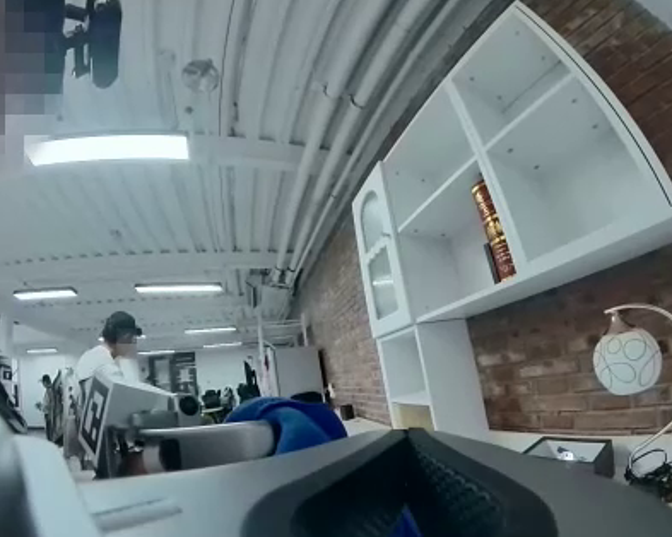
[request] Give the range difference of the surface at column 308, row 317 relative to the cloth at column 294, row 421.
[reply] Around 3.60 m deeper.
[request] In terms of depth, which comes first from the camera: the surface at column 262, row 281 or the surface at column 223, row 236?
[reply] The surface at column 223, row 236 is closest.
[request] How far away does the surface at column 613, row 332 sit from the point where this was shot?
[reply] 0.29 m, roughly.
